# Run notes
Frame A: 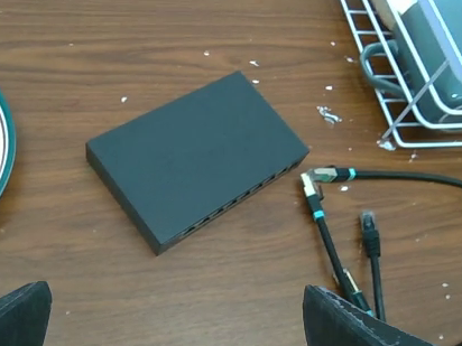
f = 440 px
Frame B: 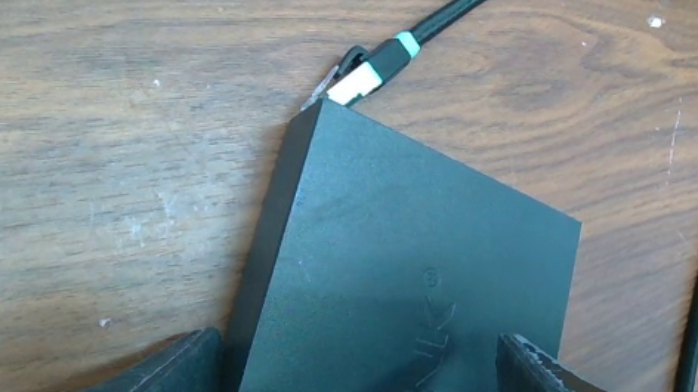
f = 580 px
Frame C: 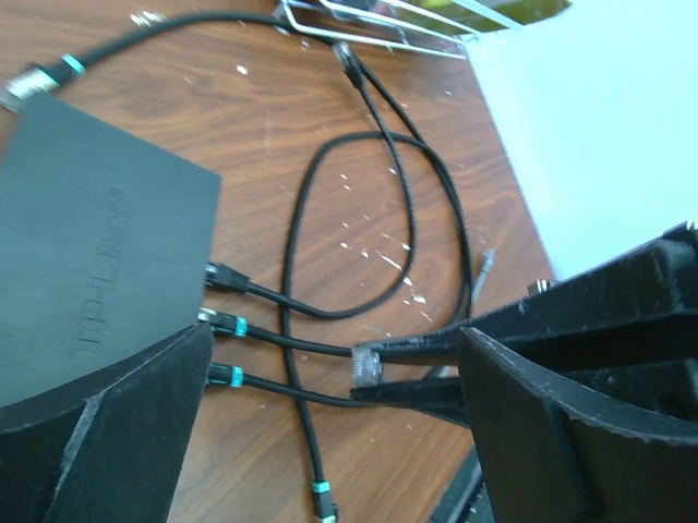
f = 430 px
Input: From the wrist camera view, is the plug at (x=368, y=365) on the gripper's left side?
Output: no
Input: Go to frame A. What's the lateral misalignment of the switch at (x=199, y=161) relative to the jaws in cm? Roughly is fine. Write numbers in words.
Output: one centimetre to the right
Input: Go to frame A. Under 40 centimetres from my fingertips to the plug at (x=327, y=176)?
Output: yes
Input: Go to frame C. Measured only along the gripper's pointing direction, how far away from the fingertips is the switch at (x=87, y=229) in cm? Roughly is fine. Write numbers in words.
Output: six centimetres
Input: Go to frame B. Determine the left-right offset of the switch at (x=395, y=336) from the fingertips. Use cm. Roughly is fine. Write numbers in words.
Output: one centimetre to the right
